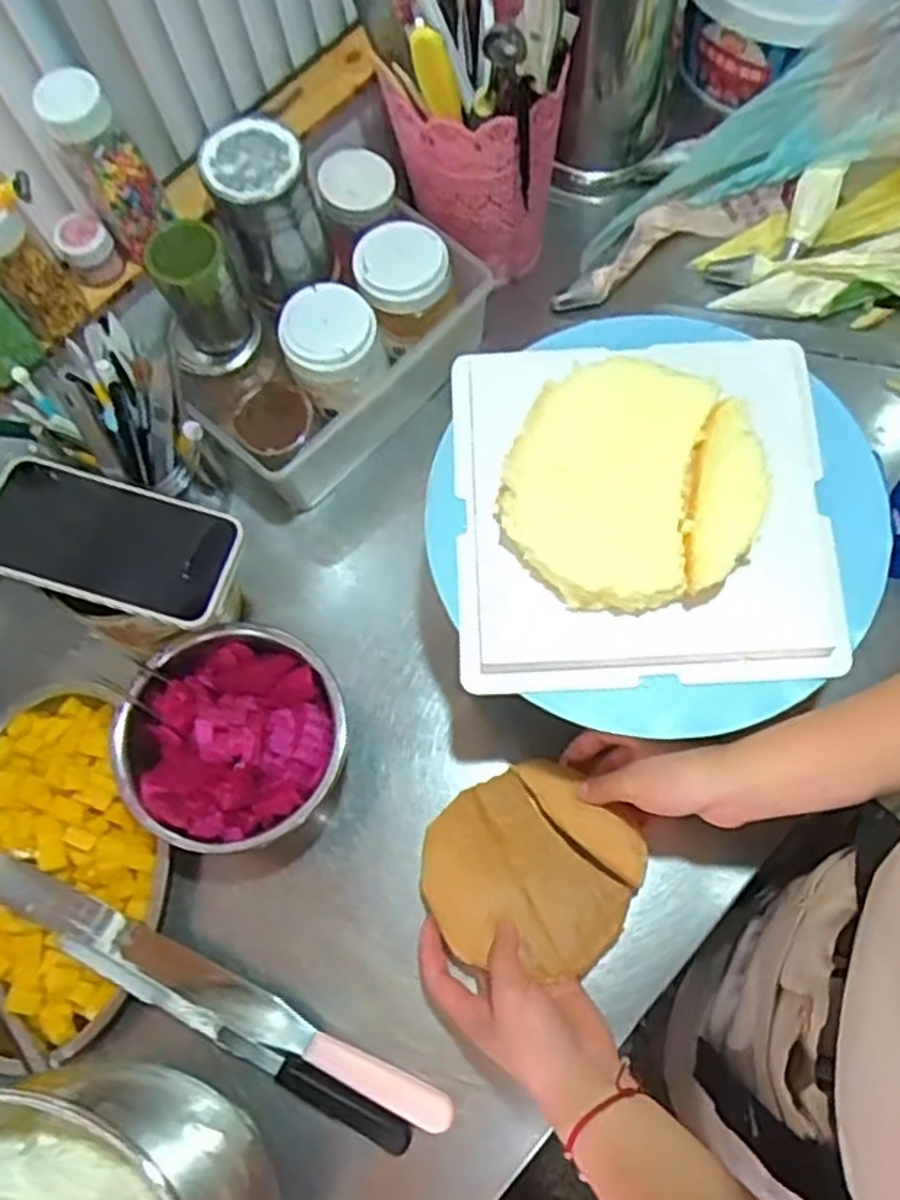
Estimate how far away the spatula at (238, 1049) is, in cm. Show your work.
Edges: (60, 937), (407, 1150)
Actual size ≈ 27.7 cm
Apparent size = √((407 − 60)² + (1150 − 937)²) = 407 px
Focal length ≈ 830 px
Distance = focal length × actual size / apparent size = 830 × 27.7 / 407 = 56.5 cm
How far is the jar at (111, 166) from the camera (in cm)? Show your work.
Edges: (49, 71), (152, 237)
Actual size ≈ 12.6 cm
Apparent size = √((152 − 49)² + (237 − 71)²) = 195 px
Distance = focal length × actual size / apparent size = 830 × 12.6 / 195 = 53.6 cm
